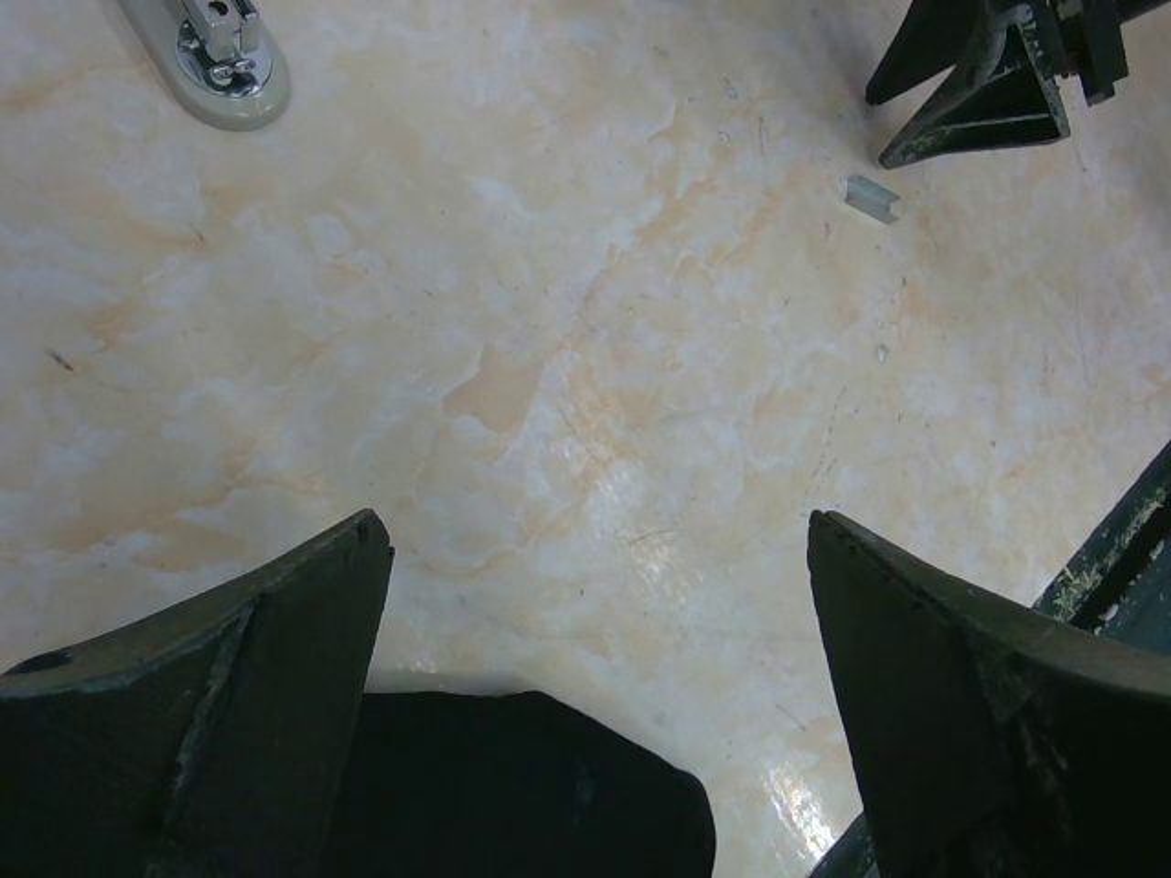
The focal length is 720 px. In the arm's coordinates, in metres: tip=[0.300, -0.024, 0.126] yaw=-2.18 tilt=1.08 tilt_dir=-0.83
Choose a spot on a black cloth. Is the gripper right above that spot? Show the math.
Black cloth: at (461, 785)
Where the gripper would land: (481, 543)
Error right in the picture: about -0.007 m
Error up in the picture: about -0.078 m
Picture right, in the arm's axes = (cos(yaw), sin(yaw)) = (cos(-2.18), sin(-2.18)) = (-0.572, -0.820)
Picture up, in the arm's axes = (-sin(yaw), cos(yaw)) = (0.820, -0.572)
Move = error right * picture right + error up * picture up = -0.007 * (-0.572, -0.820) + (-0.078) * (0.820, -0.572) = (-0.060, 0.050) m
Goal = tip + move = (0.300, -0.024) + (-0.060, 0.050) = (0.240, 0.026) m
Distance to move = sqrt((-0.060)^2 + 0.050^2) = 0.078 m
Lined up (within 0.02 m)? 0.078 >= 0.02, so no
